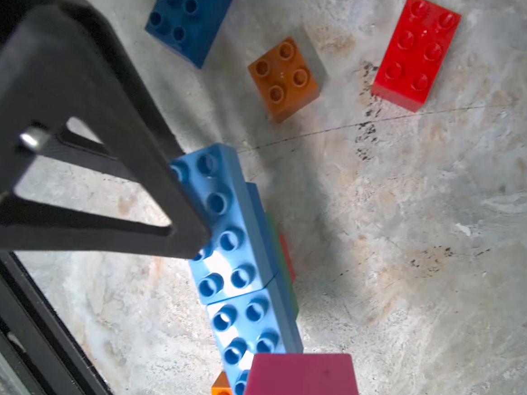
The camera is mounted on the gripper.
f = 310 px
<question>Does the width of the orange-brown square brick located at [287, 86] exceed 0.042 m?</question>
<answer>no</answer>
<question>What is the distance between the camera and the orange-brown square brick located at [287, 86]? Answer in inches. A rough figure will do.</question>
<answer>About 7 in.</answer>
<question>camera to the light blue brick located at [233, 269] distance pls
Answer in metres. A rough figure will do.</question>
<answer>Roughly 0.14 m from the viewpoint.</answer>
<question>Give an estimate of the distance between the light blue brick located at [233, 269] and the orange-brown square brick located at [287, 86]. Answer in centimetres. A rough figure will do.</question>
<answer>It's about 11 cm.</answer>
